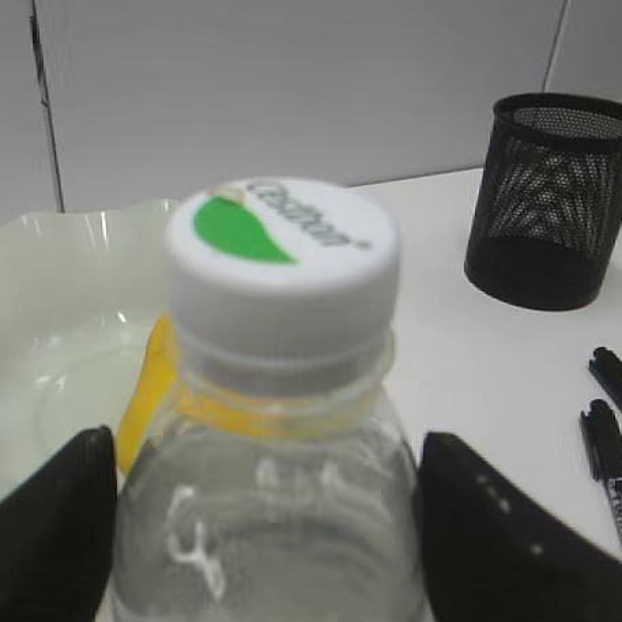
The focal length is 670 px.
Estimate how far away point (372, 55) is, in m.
0.486
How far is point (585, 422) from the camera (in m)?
0.297
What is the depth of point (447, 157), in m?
0.559
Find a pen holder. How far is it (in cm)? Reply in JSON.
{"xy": [566, 153], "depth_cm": 33.7}
